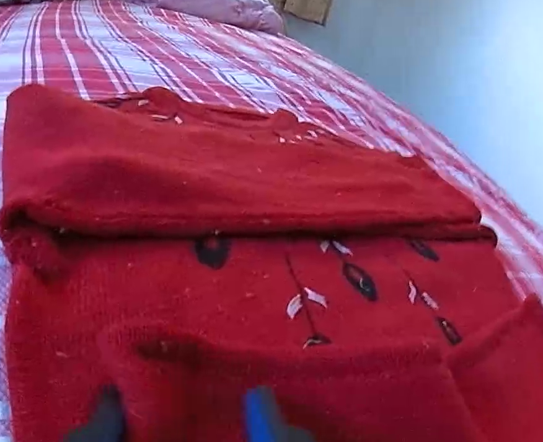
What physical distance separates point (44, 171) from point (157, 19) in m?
0.96

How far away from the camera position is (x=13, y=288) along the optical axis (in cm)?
11.9

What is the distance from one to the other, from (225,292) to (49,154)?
0.12 meters

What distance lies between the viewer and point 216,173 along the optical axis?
22.6cm

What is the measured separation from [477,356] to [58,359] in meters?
0.22

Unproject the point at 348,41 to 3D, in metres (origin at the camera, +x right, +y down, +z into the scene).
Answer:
(0.510, -1.104, 2.117)

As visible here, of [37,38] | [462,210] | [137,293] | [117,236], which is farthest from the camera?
[37,38]

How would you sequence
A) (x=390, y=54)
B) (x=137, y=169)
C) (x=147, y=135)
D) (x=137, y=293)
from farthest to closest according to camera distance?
1. (x=390, y=54)
2. (x=147, y=135)
3. (x=137, y=169)
4. (x=137, y=293)

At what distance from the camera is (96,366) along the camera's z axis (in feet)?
0.36

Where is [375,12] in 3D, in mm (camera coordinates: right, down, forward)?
(712, -1322, 2072)

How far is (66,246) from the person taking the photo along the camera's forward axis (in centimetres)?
14.8

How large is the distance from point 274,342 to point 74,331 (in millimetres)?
80

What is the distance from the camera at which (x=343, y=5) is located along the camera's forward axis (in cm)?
194.6

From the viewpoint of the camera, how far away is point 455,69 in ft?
5.67

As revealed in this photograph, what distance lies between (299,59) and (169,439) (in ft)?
3.34

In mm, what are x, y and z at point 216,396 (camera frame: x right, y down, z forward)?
(-16, 55, 110)

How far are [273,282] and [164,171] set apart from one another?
8.1cm

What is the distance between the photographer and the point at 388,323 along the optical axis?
7.47 inches

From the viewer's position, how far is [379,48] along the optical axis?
2154 millimetres

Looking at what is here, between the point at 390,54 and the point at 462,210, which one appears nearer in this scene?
the point at 462,210

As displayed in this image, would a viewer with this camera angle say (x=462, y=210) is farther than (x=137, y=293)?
Yes

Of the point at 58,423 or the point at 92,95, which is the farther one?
the point at 92,95

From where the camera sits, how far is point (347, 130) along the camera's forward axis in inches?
19.83
